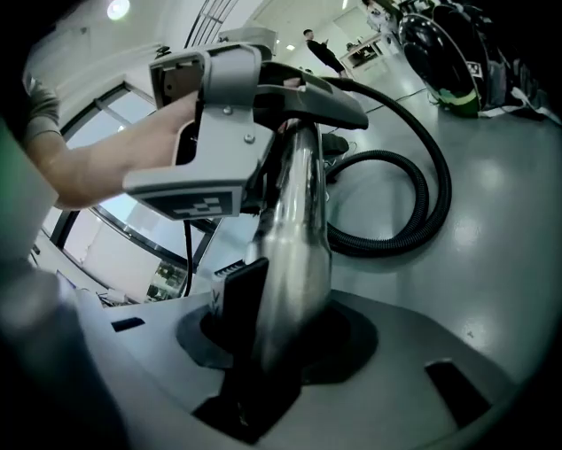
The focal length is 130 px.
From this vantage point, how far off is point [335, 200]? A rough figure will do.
Maybe 58 cm.

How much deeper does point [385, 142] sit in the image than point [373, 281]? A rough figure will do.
Point [385, 142] sits 18 cm further back.

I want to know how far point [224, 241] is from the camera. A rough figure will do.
It's roughly 161 cm from the lens.

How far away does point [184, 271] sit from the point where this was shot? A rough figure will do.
209 cm or so.

